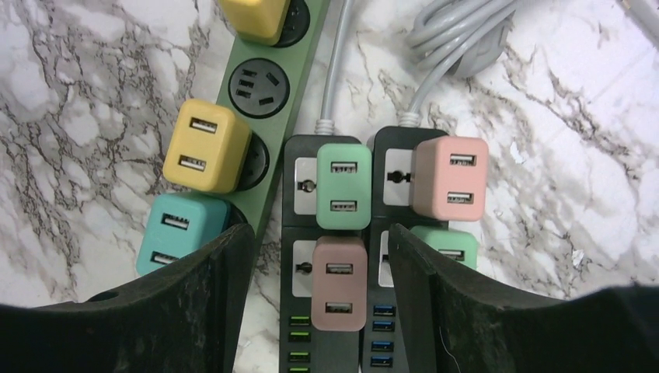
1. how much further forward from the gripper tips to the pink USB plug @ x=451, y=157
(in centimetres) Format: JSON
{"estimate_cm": 3.3}
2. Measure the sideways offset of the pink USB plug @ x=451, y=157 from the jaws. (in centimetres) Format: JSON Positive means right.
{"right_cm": 6.3}
